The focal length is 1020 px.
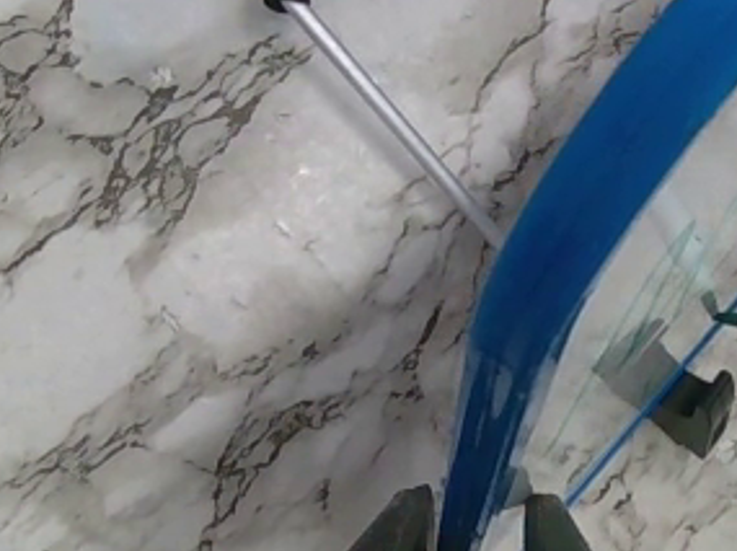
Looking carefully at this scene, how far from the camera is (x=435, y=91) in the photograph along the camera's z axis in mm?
278

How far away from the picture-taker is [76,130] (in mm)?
253

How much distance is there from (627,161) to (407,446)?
0.599 feet

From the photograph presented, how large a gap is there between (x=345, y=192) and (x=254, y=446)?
68 mm

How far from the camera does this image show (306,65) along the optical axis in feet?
0.886

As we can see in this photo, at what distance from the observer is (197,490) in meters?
0.245

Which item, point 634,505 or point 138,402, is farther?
point 634,505

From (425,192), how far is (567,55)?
0.198ft

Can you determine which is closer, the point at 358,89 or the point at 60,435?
the point at 60,435

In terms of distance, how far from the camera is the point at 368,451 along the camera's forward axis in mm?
257

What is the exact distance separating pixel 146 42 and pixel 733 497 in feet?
0.657

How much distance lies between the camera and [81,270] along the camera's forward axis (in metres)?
0.247

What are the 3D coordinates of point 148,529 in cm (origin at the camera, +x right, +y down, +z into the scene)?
(-5.0, 5.9, 24.0)

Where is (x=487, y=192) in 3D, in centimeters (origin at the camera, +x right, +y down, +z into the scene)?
(3.3, -2.2, 27.7)

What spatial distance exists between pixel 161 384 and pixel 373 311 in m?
0.055

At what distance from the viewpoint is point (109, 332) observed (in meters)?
0.246

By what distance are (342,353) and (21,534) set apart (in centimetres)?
8.4

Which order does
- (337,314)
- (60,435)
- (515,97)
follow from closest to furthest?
(60,435) → (337,314) → (515,97)

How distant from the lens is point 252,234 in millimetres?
259

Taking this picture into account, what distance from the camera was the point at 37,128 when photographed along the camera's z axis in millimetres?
251

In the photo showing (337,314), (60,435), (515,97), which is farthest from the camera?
(515,97)

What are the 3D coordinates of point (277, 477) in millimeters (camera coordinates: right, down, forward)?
(-22, 49, 250)

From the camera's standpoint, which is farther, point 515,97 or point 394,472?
point 515,97
